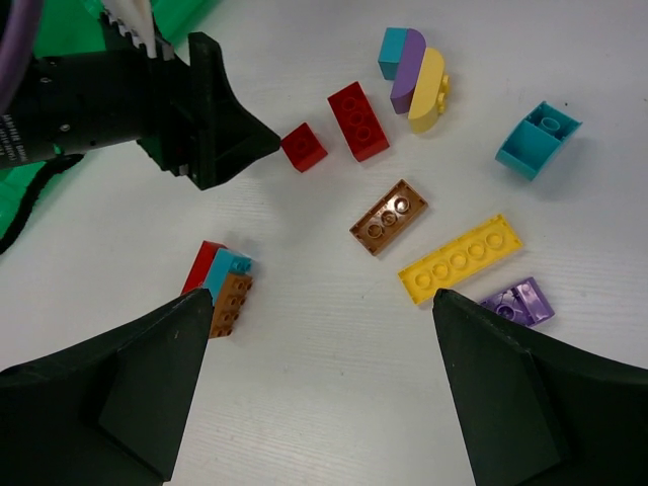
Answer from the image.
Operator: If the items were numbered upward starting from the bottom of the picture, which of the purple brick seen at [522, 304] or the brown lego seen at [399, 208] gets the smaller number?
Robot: The purple brick
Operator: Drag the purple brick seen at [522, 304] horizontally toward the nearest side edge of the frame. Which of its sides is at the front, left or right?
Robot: Right
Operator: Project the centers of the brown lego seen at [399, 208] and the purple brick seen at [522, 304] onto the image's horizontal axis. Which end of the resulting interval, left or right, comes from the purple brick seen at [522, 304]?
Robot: Right
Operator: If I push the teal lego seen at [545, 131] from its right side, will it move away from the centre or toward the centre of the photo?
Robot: Toward the centre
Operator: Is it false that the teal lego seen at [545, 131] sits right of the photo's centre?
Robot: No
